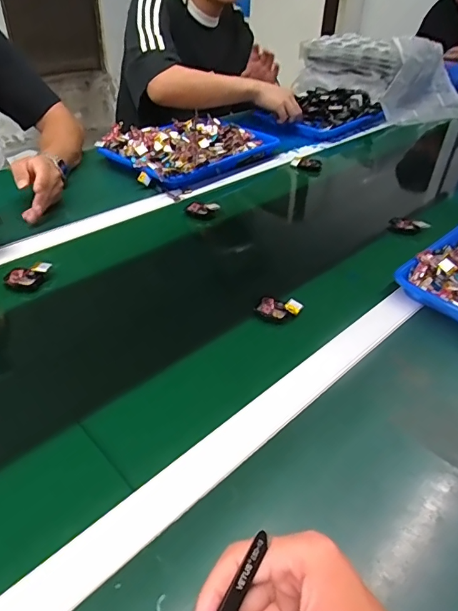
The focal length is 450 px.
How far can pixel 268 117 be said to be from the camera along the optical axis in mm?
1119

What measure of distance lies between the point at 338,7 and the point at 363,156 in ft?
3.87

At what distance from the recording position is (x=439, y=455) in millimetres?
414

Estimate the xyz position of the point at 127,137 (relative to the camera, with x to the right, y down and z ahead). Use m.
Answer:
(-0.198, -0.327, 0.878)

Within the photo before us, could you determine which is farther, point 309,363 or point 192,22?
point 192,22

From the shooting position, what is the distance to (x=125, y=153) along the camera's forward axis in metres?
0.87

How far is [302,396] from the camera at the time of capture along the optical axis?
0.68m

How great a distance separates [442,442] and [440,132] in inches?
57.25

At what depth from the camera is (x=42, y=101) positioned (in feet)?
3.13

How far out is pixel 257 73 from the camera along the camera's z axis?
3.620 feet

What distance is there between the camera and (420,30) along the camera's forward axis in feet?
6.04

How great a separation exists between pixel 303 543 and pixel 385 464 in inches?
7.07

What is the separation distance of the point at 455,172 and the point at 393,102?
0.75 metres

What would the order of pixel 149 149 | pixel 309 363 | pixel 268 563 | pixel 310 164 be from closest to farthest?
pixel 268 563 < pixel 309 363 < pixel 149 149 < pixel 310 164

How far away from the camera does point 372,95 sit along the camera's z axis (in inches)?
51.39

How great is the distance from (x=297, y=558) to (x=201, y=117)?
0.96 metres

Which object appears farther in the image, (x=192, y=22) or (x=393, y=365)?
(x=192, y=22)

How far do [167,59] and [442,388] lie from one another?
0.88 metres

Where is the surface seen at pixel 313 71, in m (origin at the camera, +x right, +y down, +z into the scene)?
(0.246, -0.684, 1.320)

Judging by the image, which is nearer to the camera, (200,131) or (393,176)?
(200,131)

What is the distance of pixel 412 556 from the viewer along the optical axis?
0.35 m

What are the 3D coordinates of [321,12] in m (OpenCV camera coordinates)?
(0.417, -1.312, 2.022)

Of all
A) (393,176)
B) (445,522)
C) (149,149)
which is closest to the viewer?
(445,522)
